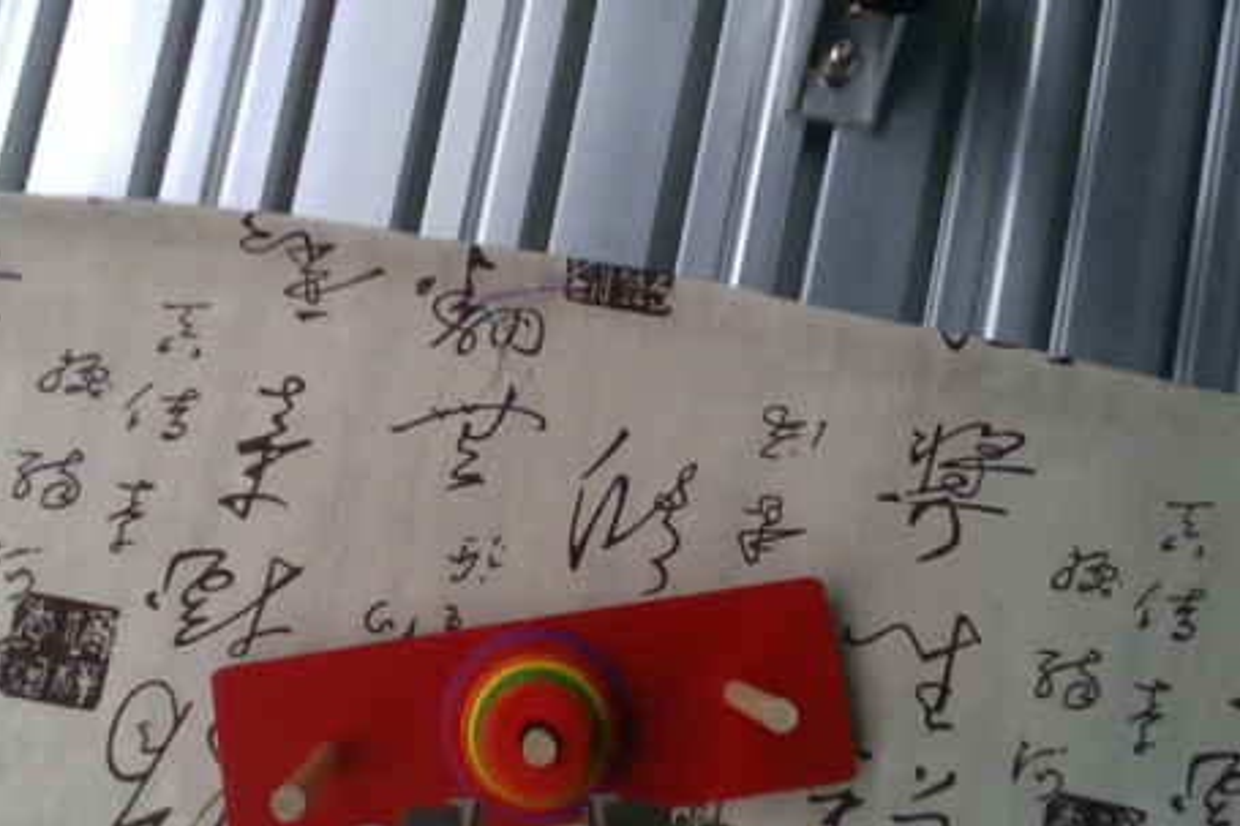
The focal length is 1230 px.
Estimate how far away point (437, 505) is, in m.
0.363
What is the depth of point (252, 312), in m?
0.363
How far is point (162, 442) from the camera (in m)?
0.363
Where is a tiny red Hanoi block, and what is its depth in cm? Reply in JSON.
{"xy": [510, 729], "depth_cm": 30.1}
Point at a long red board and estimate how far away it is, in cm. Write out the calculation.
Position in the image: (355, 734)
Endpoints: (223, 773), (842, 675)
Apparent span = sqrt((842 - 223)**2 + (773 - 675)**2) = 627 px
Actual span ~ 17.6 cm
Distance from the camera = focal length * actual span / apparent span = 1230 * 17.6 / 627 = 34.5 cm
